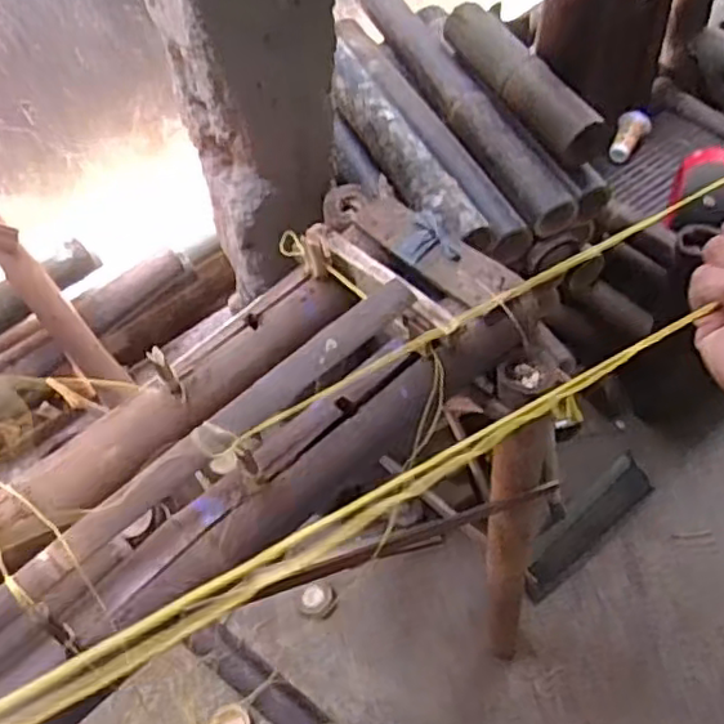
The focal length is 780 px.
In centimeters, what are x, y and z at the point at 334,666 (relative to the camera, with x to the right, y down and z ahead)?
(-5.2, 57.5, 146.1)

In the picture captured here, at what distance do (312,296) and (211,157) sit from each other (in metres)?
0.357

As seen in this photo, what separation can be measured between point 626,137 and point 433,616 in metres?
1.114

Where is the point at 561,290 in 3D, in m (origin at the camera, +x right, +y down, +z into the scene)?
(0.325, -0.117, 1.283)

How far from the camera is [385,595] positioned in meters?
1.524

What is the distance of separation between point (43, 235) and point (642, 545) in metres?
1.418

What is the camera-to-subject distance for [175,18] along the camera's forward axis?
820mm

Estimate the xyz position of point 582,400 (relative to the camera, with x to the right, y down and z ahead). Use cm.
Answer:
(49.5, 8.5, 175.7)

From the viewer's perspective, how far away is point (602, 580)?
60.50 inches

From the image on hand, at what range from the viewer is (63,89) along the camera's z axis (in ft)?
4.924

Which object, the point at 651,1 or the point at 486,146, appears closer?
the point at 486,146

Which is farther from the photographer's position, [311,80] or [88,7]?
[88,7]

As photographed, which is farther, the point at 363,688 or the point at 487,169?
the point at 363,688

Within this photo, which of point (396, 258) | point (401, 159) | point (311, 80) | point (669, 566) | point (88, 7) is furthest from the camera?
point (669, 566)

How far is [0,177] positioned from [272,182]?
81.6cm

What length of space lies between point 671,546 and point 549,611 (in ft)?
0.979

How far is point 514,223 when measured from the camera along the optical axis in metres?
1.015

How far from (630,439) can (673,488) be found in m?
0.135

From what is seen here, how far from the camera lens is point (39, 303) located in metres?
1.154

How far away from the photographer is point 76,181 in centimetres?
166.0

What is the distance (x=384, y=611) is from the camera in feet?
4.949

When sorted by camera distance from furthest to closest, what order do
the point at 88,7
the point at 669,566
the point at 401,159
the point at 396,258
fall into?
the point at 669,566
the point at 88,7
the point at 401,159
the point at 396,258

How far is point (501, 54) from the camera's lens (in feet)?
3.632
